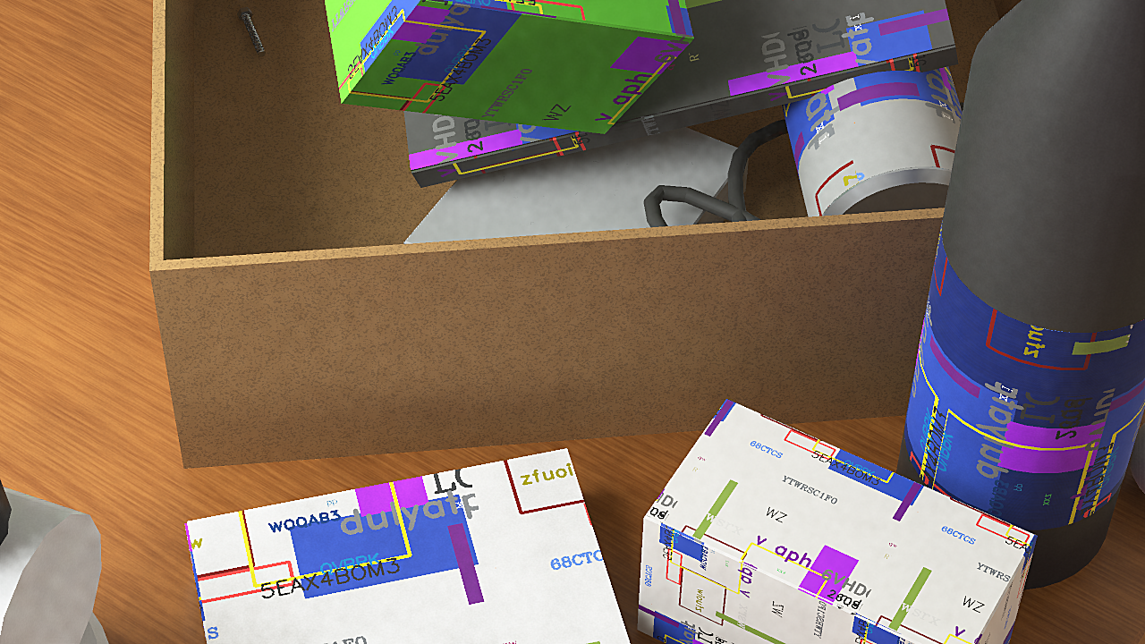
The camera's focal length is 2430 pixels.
(1) How far into the scene is the bolt at pixel [251, 30], counting from the camera?
Solution: Around 116.2 cm.
(2) From the camera, how far is the spot at pixel [851, 312]?
Solution: It's roughly 96.7 cm from the lens.
(3) Determine whether the spot at pixel [1038, 639] is positioned farther from the camera than the spot at pixel [215, 189].
Solution: no
(4) The bolt at pixel [251, 30] is how far from the spot at pixel [215, 189]?
Solution: approx 10.2 cm
(5) Tell me the distance between the spot at pixel [1038, 639] and the spot at pixel [897, 286].
Solution: Looks like 14.9 cm.
(6) Report the point-to-point distance between the spot at pixel [936, 166] and the spot at pixel [601, 37].
Solution: Around 14.8 cm.
(7) Let me check the distance from the spot at pixel [425, 207] to the spot at pixel [851, 312].
Solution: Best guess: 22.3 cm.
(8) Is the spot at pixel [897, 286] in excess of 70 cm from the lens?
Solution: yes
